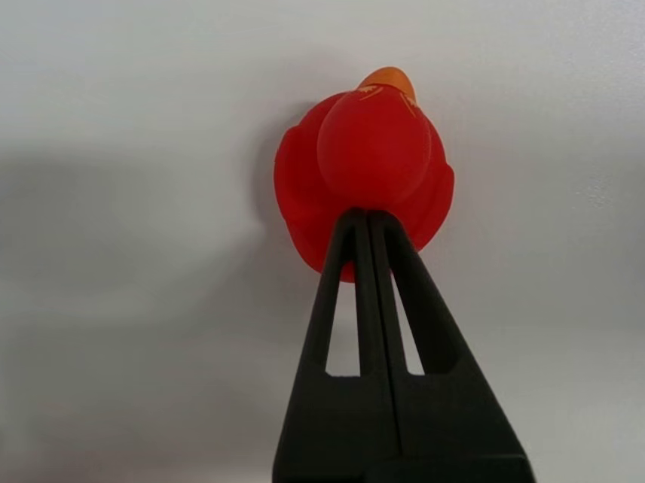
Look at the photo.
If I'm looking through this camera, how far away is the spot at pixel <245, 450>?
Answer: 6.0 inches
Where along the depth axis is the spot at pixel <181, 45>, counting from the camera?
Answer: 5.7 inches
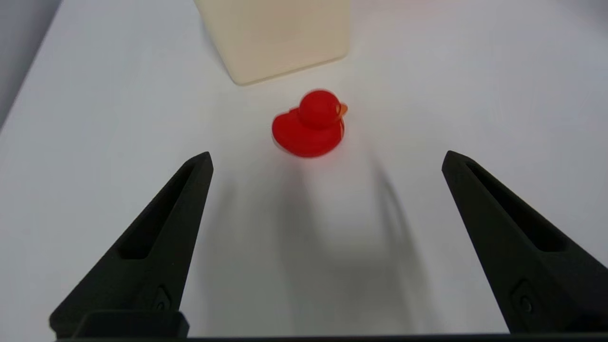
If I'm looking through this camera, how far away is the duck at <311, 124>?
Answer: 8.3 inches
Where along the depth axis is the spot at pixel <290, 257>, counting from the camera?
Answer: 7.5 inches
